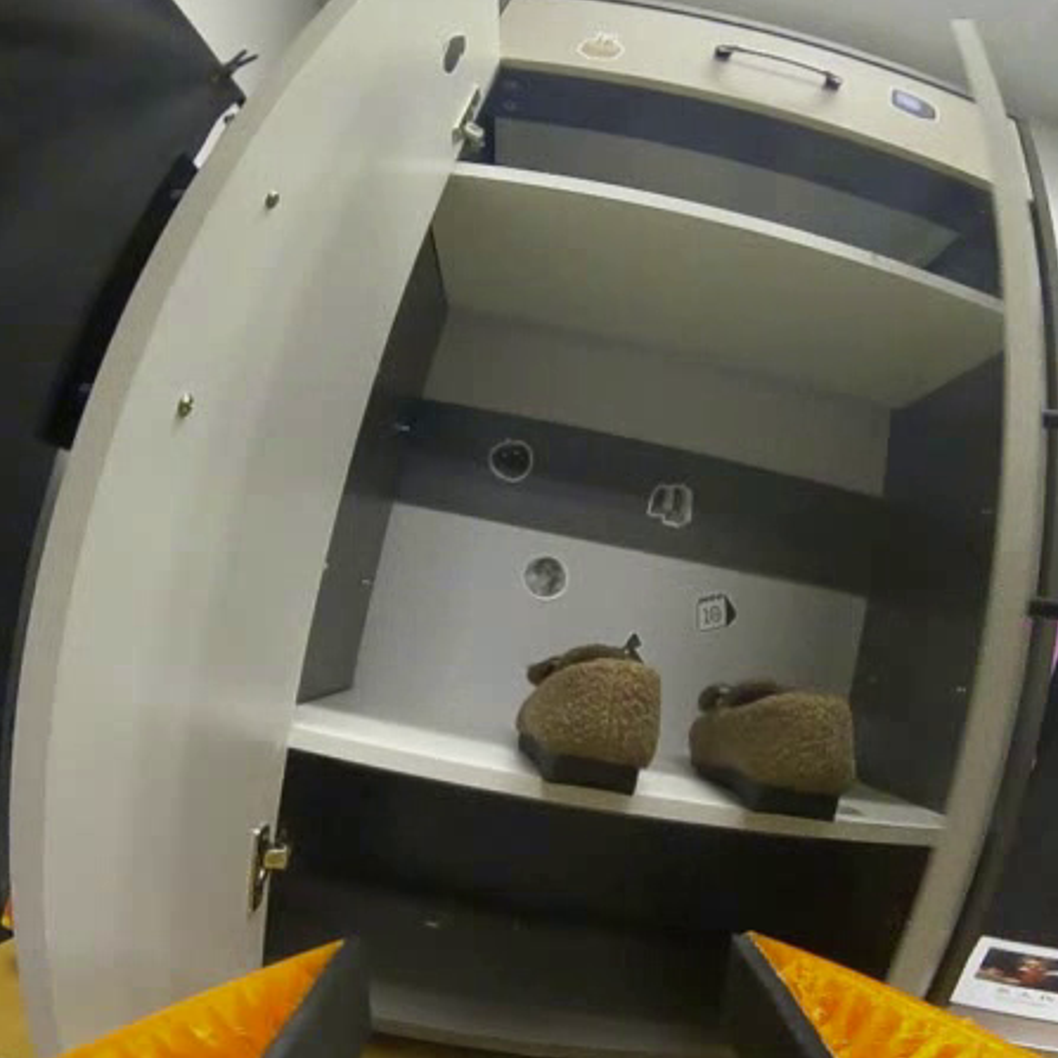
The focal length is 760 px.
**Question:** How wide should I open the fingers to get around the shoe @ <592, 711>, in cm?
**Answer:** Just about 7.8 cm.

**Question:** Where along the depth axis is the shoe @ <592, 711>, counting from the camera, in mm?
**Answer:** That's 405 mm.

